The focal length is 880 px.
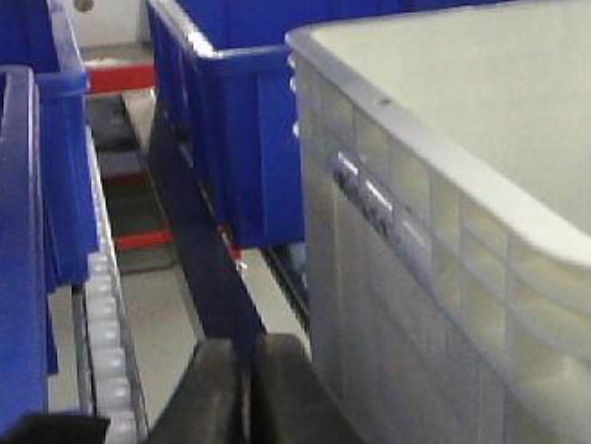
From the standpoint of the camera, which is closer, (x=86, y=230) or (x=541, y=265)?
(x=541, y=265)

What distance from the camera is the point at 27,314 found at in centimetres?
29.2

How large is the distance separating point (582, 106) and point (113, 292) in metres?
0.37

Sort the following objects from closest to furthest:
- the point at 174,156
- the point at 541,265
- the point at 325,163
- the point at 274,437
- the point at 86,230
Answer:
1. the point at 274,437
2. the point at 541,265
3. the point at 325,163
4. the point at 86,230
5. the point at 174,156

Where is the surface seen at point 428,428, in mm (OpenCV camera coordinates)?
(49, 77, 337)

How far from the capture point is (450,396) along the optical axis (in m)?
0.30

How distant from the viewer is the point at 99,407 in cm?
58.0

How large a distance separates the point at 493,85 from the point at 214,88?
0.23 m

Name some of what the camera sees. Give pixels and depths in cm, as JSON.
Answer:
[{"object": "white bin", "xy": [536, 323], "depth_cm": 22.4}]

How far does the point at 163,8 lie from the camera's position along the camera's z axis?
0.86m

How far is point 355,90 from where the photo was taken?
347 mm

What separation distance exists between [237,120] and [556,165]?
24.3 cm

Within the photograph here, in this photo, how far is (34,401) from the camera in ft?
0.84

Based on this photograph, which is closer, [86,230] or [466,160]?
[466,160]

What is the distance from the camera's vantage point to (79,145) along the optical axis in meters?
0.66

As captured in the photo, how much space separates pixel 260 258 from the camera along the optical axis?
0.71m

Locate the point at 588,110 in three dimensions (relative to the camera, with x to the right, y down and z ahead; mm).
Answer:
(163, -63, 505)

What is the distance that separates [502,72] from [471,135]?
38 mm
